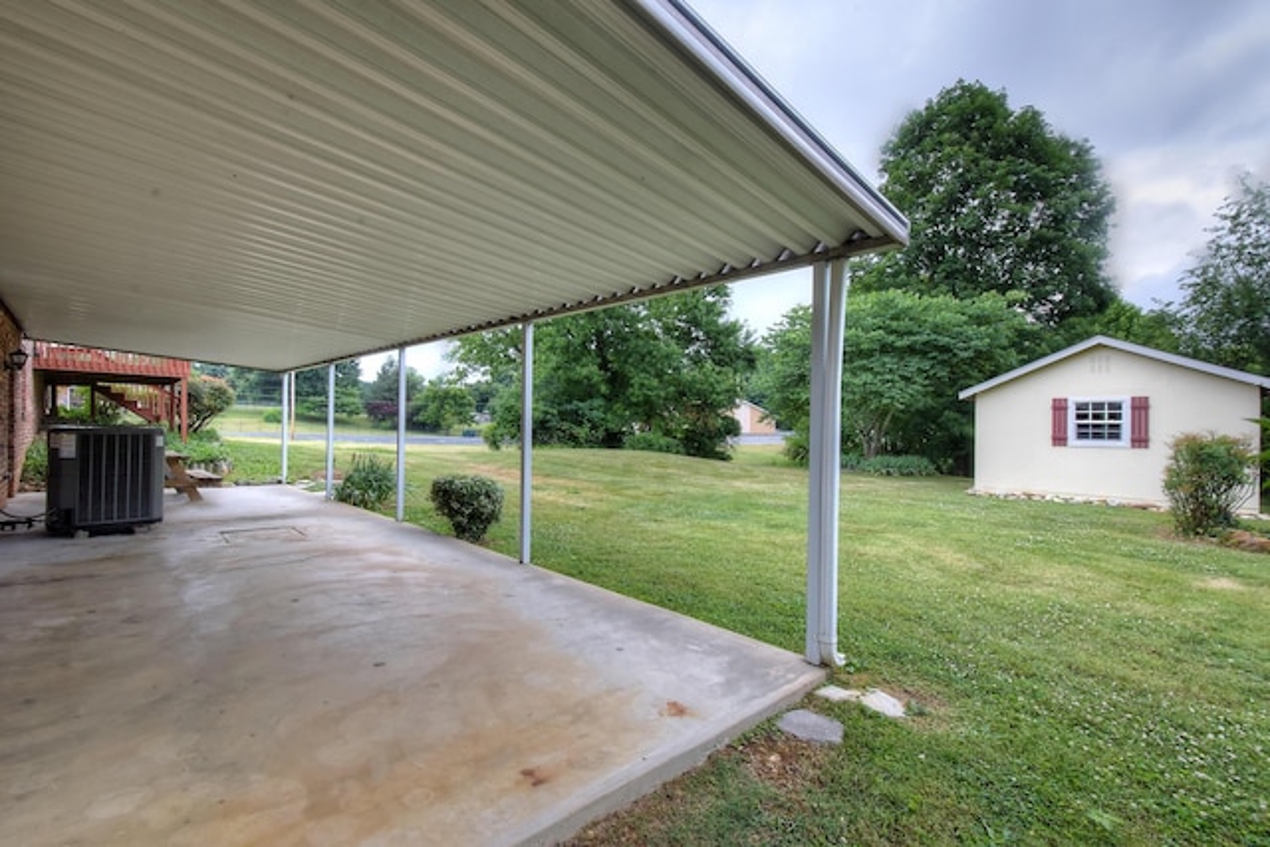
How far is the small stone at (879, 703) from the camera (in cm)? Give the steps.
Endpoints: (861, 694), (905, 716)
True size ≈ 24.6 cm
Size in the image = sqrt((905 - 861)^2 + (716 - 694)^2) = 49 px
Focal length ≈ 580 px
Depth = focal length * true size / size in the image = 580 * 24.6 / 49 = 291.2 cm
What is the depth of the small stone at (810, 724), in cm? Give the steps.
Endpoints: (779, 718), (842, 739)
True size ≈ 30.8 cm
Size in the image = sqrt((842 - 779)^2 + (739 - 718)^2) = 66 px
Depth = focal length * true size / size in the image = 580 * 30.8 / 66 = 270.7 cm
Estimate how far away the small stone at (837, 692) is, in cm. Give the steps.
Endpoints: (816, 690), (859, 698)
True size ≈ 22.1 cm
Size in the image = sqrt((859 - 816)^2 + (698 - 690)^2) = 44 px
Depth = focal length * true size / size in the image = 580 * 22.1 / 44 = 291.3 cm
